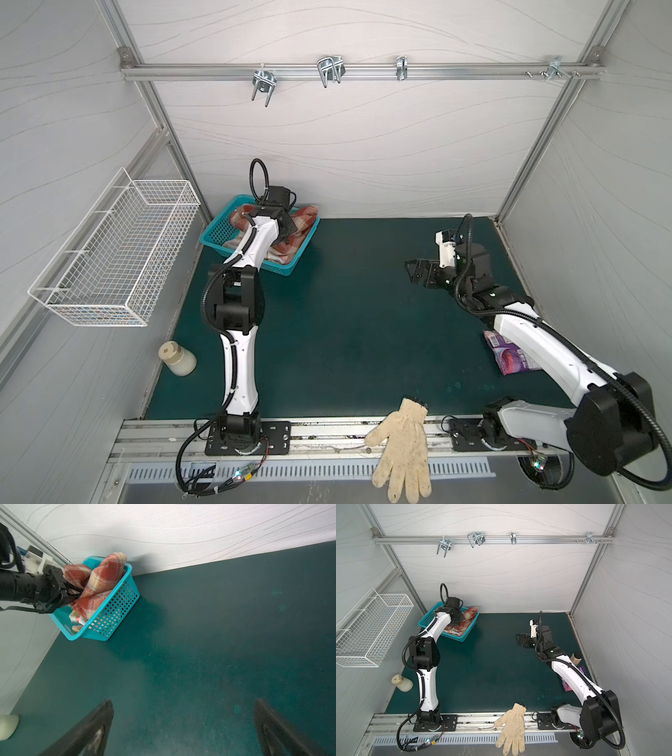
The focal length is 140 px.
[request] If I'm looking through this camera, how far away is the plaid skirt at (103, 577) (mm)? Roughly is fine. Reply in plain English.
[reply] The depth is 397 mm.
[request] Is the basket at (108, 633) nearer to the point the photo was taken from than point (205, 727)? Return a boolean.
[reply] false
[request] How far away from the viewer does the flowered skirt at (77, 619) sit (mm)? Roughly is fine. Reply in plain English.
[reply] 476 mm or so.
[request] Which is nearest the camera out of point (105, 601) and point (63, 557)? Reply in plain English.
[reply] Point (105, 601) is in front.
[request] Distance of the plaid skirt at (103, 577) relative to the flowered skirt at (77, 619) (mm)? Roughly is fine. Reply in plain English.
[reply] roughly 170 mm
